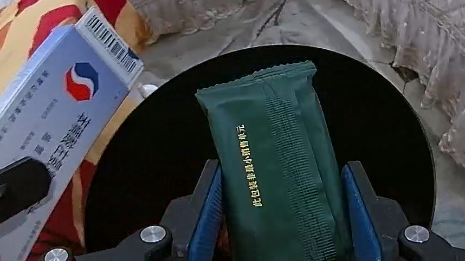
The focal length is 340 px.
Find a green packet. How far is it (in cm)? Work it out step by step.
Pixel: (285, 208)
Endpoints: (224, 196), (339, 175)
Size in the image = √((339 - 224)² + (196 - 175)²) = 117 px
Real size ≈ 4.0 cm
Distance from the camera = focal length × real size / size in the image = 340 × 4.0 / 117 = 11.6 cm
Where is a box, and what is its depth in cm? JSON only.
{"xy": [62, 98], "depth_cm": 12.7}
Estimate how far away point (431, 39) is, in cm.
58.1
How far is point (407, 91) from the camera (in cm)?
75.9
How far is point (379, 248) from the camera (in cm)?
7.3
